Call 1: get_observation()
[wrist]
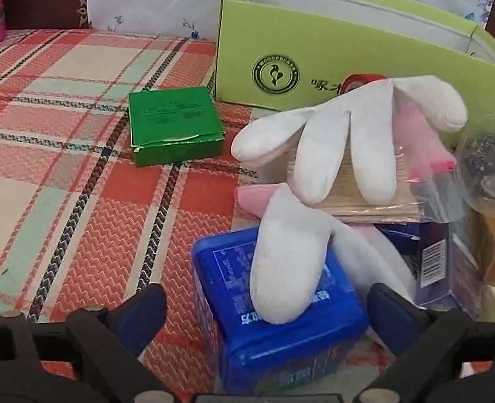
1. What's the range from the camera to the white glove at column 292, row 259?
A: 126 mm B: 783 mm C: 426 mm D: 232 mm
A
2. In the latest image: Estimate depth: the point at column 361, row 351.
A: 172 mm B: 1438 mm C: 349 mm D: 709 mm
A
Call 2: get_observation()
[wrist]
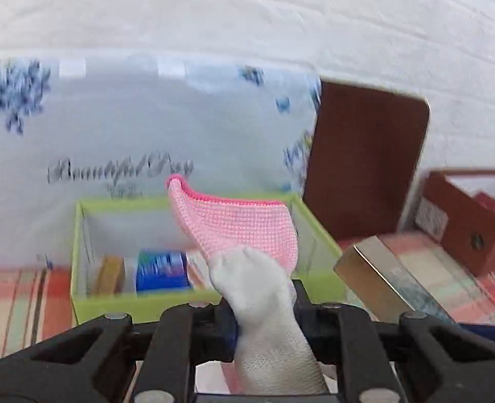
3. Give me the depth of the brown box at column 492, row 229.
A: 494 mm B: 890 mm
A
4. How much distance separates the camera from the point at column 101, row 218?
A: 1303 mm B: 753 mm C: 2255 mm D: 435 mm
D
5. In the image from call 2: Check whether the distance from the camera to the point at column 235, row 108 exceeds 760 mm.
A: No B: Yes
A
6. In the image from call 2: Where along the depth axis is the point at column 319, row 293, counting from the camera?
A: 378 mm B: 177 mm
A
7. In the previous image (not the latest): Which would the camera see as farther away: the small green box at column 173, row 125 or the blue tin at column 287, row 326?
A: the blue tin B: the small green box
B
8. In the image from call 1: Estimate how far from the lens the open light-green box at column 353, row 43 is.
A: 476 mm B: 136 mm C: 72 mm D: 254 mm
D
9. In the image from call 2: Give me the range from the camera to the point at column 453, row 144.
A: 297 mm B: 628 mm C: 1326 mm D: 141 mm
B
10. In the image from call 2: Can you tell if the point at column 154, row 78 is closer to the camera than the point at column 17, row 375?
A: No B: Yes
A
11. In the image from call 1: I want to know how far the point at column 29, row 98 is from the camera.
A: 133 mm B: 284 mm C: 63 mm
B
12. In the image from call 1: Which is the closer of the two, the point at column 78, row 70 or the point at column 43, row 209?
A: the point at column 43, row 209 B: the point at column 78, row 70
A
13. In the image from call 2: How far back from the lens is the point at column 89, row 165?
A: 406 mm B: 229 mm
A
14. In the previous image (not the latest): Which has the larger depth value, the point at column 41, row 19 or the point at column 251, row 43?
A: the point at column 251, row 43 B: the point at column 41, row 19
B
